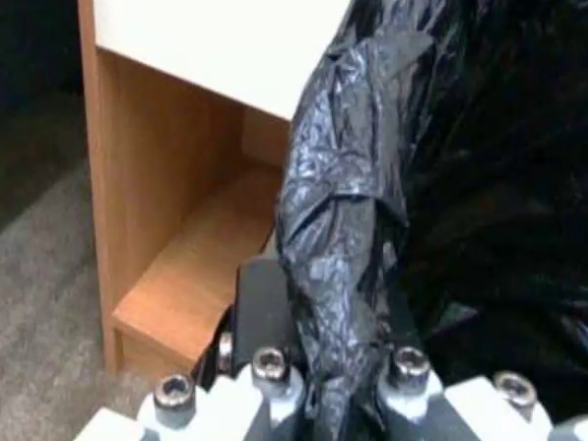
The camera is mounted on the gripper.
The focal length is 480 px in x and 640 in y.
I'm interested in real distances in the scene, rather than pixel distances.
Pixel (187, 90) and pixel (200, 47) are 0.23 m apart.
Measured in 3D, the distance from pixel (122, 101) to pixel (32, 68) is 0.12 m.
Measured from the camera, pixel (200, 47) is 0.29 m away.
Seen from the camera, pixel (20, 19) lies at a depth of 0.42 m.
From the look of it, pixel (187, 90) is 0.51 m from the camera.
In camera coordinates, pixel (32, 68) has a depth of 0.45 m.
